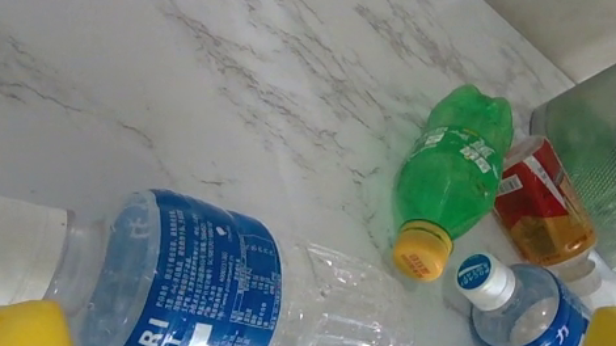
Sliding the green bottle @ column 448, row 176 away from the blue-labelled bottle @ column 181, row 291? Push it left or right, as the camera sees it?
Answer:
right
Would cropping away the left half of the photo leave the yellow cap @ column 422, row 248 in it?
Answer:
yes
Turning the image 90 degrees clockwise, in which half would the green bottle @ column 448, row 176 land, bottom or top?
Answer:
bottom
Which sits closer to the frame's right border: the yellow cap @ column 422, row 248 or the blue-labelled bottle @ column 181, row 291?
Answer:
the yellow cap
